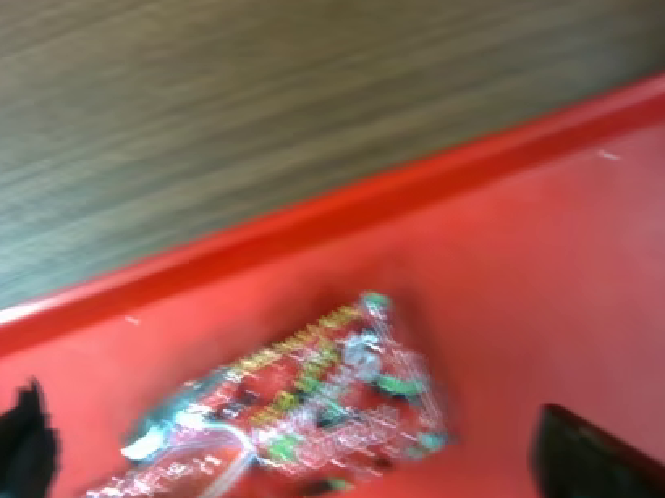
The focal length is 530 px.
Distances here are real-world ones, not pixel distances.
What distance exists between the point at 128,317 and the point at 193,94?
0.083 m

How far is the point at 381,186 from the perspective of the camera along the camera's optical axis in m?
0.167

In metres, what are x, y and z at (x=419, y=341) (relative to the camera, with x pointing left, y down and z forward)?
(-0.030, 0.032, 0.185)

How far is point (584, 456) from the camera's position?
8.1 centimetres

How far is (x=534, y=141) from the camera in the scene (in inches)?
6.82

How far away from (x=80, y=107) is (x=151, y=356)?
0.093 metres

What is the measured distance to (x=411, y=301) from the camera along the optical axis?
18.5cm

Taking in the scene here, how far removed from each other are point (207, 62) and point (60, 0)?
0.059 m

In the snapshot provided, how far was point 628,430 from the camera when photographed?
0.621ft

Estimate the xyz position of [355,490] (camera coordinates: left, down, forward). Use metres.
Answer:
(-0.008, 0.085, 0.185)

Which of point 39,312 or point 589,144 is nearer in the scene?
point 39,312

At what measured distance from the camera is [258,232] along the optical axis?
0.166 metres

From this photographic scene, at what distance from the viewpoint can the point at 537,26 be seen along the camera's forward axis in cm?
18.8

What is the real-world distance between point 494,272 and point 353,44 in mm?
94

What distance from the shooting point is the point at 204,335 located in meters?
0.182

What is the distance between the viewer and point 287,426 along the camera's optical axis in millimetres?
179

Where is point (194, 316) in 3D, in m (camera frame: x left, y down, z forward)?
(0.048, 0.024, 0.181)

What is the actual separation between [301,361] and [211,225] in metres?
0.057

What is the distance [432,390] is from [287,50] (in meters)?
0.130
